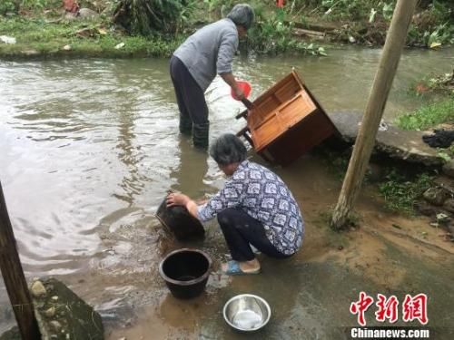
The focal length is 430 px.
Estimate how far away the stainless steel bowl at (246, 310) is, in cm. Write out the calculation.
Opposite edges: (222, 312), (271, 312)
Real size ≈ 37.9 cm
Size in pixels = 271 − 222 = 49 px
Depth = focal length × real size ÷ size in pixels = 430 × 37.9 ÷ 49 = 332.6 cm
